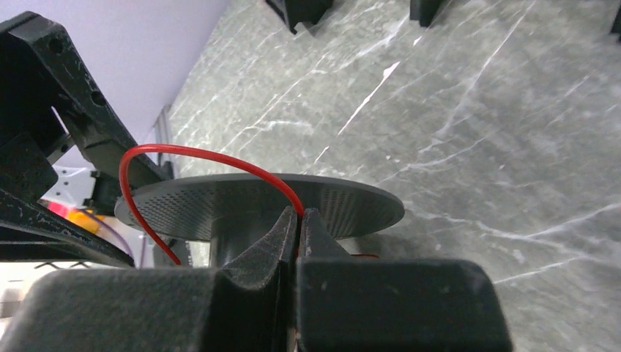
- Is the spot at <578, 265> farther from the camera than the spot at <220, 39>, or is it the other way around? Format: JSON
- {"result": "spot at <220, 39>"}
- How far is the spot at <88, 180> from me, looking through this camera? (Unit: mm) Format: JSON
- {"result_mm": 514}
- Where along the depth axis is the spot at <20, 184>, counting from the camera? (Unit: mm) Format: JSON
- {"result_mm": 188}
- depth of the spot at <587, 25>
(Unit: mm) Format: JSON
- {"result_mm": 211}
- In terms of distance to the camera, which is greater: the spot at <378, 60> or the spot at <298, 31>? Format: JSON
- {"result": "spot at <298, 31>"}
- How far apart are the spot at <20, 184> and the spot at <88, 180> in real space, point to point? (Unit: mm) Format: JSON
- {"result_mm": 379}
